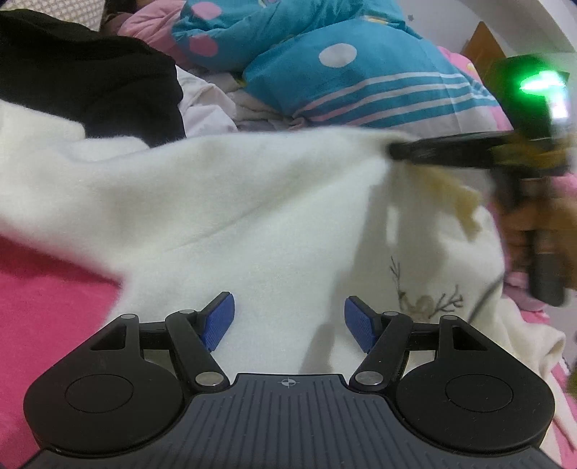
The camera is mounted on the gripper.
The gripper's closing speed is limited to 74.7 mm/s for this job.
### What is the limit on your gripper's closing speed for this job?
Your gripper's closing speed is limited to 74.7 mm/s.

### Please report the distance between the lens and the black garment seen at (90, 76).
~17.1 cm

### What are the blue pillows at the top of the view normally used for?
resting the head on

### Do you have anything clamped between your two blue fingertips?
No, your blue fingertips are apart with nothing clamped between them.

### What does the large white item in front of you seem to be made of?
soft fabric

